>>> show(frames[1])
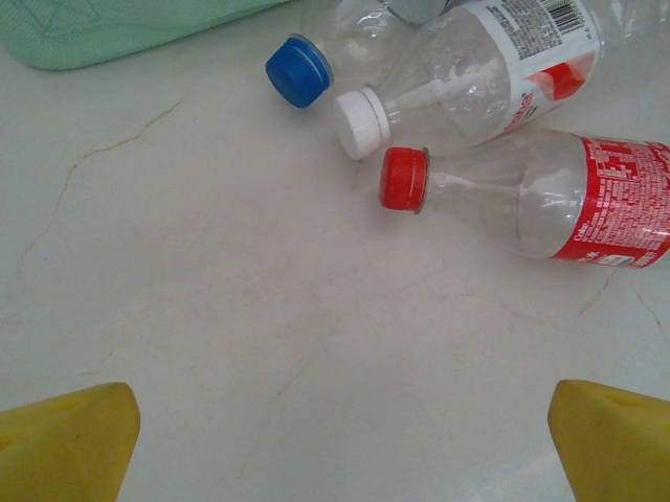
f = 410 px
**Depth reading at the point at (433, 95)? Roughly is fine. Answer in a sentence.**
The estimated depth of the point at (433, 95) from the camera is 191 mm.

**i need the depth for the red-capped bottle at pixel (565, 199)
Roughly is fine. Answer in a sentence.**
The red-capped bottle at pixel (565, 199) has a depth from the camera of 175 mm.

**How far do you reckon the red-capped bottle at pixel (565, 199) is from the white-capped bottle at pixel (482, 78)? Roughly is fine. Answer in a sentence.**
In the real scene, the red-capped bottle at pixel (565, 199) and the white-capped bottle at pixel (482, 78) are separated by 65 mm, point to point.

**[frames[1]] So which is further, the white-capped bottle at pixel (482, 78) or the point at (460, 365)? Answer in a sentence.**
Between the white-capped bottle at pixel (482, 78) and the point at (460, 365), the object deeper in the scene is the point at (460, 365).

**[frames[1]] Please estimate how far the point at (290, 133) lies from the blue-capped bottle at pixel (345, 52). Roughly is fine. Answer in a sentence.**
The straight-line distance between the point at (290, 133) and the blue-capped bottle at pixel (345, 52) is 53 mm.

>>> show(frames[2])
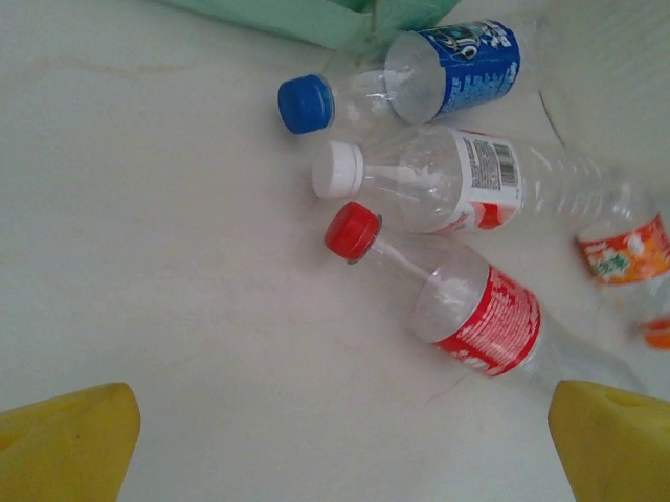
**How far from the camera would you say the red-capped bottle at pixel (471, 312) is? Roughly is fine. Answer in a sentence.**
From the viewpoint of this photo, the red-capped bottle at pixel (471, 312) is 220 mm away.

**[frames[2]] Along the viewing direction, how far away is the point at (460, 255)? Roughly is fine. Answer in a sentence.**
The point at (460, 255) sits 233 mm from the camera.

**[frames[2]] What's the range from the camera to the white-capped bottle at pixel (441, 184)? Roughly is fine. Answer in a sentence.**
The distance from the camera to the white-capped bottle at pixel (441, 184) is 228 mm.

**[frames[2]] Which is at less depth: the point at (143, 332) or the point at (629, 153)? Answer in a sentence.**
Between the point at (629, 153) and the point at (143, 332), the nearer to the camera turns out to be the point at (143, 332).

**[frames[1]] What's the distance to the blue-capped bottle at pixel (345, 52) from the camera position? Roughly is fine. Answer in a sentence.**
The range from the camera to the blue-capped bottle at pixel (345, 52) is 226 mm.

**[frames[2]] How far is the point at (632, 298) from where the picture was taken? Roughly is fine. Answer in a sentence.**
The point at (632, 298) has a depth from the camera of 340 mm.

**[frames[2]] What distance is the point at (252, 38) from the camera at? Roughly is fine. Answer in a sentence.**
The distance from the camera to the point at (252, 38) comes out to 261 mm.

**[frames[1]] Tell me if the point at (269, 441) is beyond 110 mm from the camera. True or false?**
True

